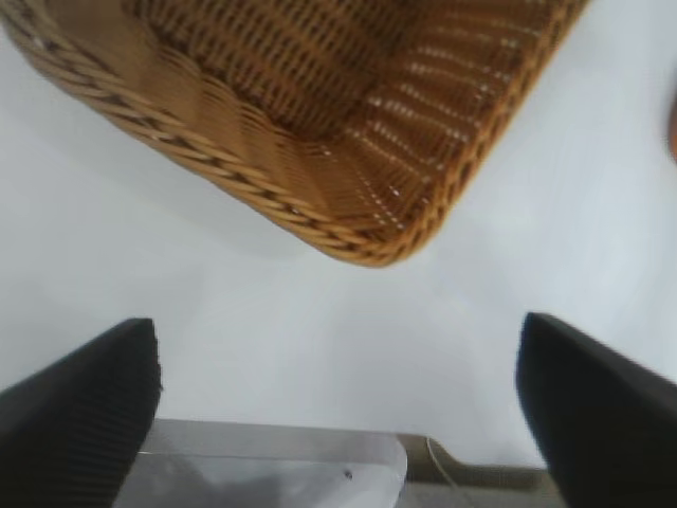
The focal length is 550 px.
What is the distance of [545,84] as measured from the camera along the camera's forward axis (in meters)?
0.354

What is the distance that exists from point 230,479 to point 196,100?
253 mm

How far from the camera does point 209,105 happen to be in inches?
9.39

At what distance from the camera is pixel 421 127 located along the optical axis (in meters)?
0.268

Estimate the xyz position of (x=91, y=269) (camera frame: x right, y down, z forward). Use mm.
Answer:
(-135, 16, 292)

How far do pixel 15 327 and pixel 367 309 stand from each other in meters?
0.200

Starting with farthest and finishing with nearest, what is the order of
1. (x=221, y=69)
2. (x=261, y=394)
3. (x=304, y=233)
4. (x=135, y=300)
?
1. (x=261, y=394)
2. (x=135, y=300)
3. (x=221, y=69)
4. (x=304, y=233)

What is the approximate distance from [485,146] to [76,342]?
0.781 ft

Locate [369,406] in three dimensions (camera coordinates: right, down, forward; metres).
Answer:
(0.017, 0.117, 0.384)

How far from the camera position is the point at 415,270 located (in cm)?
36.3

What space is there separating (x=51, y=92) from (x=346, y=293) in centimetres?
19.6

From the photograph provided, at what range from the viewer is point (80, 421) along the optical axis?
0.083m

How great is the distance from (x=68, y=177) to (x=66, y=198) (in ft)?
0.036

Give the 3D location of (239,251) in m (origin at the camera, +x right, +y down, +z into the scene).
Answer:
(-0.061, 0.007, 0.317)

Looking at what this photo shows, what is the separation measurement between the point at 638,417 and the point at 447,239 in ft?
0.953

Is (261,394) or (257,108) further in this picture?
(261,394)

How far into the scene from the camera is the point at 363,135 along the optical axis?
0.295 meters

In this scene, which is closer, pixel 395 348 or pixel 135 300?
pixel 135 300

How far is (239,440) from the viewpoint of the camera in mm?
355

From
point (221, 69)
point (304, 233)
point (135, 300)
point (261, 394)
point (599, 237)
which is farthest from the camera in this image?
point (599, 237)

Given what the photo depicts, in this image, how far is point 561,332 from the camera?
4.16 inches

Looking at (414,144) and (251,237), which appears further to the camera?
(251,237)

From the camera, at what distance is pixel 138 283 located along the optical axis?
303 millimetres
